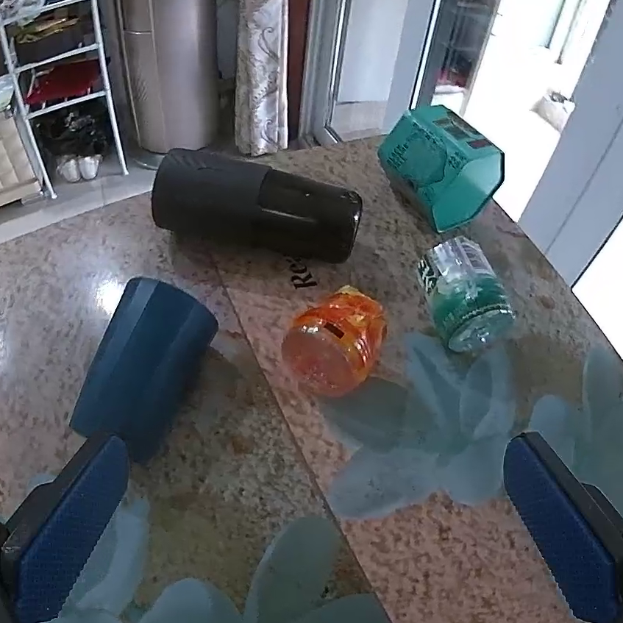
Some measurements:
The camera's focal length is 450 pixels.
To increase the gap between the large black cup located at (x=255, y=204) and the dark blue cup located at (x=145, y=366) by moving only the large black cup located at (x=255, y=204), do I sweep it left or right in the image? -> right
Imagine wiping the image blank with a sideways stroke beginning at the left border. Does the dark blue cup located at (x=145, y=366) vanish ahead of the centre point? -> yes
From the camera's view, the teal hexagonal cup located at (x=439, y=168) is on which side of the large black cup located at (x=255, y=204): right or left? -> right
